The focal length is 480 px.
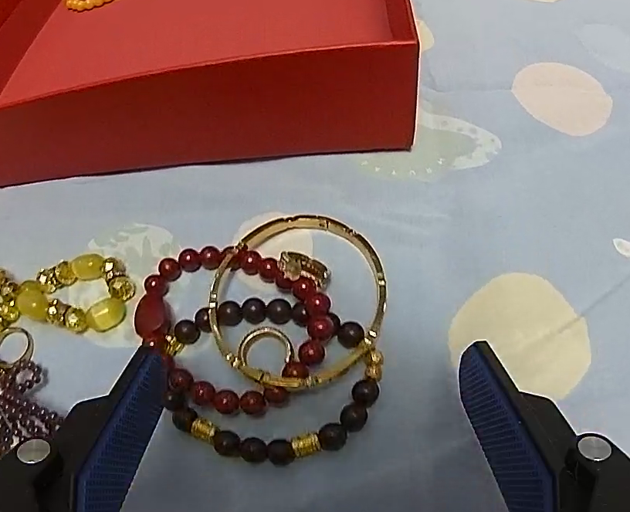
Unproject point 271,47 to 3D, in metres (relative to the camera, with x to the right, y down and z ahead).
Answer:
(-0.021, -0.102, 0.219)

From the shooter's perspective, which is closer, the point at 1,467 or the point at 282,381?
the point at 1,467

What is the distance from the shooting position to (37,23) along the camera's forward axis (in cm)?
26.5

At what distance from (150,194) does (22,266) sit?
6.5cm

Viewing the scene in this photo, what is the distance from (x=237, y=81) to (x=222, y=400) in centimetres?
10.0

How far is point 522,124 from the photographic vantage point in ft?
0.586

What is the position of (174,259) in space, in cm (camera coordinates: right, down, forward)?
(-5.0, 0.2, 16.5)

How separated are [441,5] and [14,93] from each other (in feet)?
0.832

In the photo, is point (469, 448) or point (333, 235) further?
point (333, 235)

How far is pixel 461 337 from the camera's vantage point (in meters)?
0.142

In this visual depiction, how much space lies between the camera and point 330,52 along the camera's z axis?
5.38 inches

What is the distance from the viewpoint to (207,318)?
0.152 metres

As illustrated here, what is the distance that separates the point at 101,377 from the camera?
0.150 meters

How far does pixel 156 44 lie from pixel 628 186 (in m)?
0.243

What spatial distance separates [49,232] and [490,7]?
245 mm

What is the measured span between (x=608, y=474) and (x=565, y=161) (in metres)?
0.136

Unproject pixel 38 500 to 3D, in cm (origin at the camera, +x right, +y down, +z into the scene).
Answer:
(-4.6, 4.1, 6.2)

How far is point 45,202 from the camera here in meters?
0.190

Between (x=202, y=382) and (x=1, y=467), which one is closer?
(x=1, y=467)

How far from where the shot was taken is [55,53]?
25.1 cm

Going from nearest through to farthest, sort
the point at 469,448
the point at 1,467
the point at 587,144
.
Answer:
the point at 1,467 → the point at 469,448 → the point at 587,144

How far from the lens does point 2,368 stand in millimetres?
154

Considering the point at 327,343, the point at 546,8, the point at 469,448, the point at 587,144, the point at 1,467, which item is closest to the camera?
the point at 1,467
